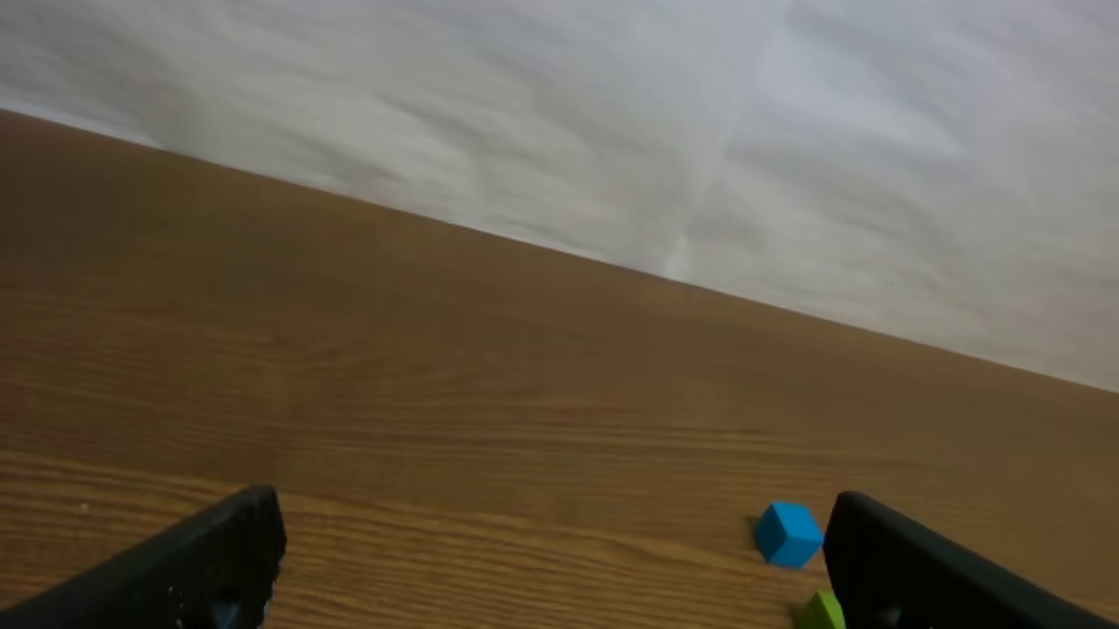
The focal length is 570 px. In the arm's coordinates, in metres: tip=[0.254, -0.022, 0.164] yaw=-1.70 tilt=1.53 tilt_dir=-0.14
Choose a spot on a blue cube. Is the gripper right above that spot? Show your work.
Blue cube: at (789, 535)
Where the gripper would land: below the picture
Offset right in the picture ≈ 0.193 m
Offset up in the picture ≈ 0.171 m
Picture right, in the arm's axes = (cos(yaw), sin(yaw)) = (cos(-1.70), sin(-1.70)) = (-0.129, -0.992)
Picture up, in the arm's axes = (-sin(yaw), cos(yaw)) = (0.992, -0.129)
Move = offset right * picture right + offset up * picture up = 0.193 * (-0.129, -0.992) + 0.171 * (0.992, -0.129) = (0.145, -0.214) m
New position = tip + move = (0.254, -0.022) + (0.145, -0.214) = (0.399, -0.236) m
Distance to move = sqrt(0.145^2 + (-0.214)^2) = 0.258 m
Lined up (within 0.02 m)? 0.258 >= 0.02, so no
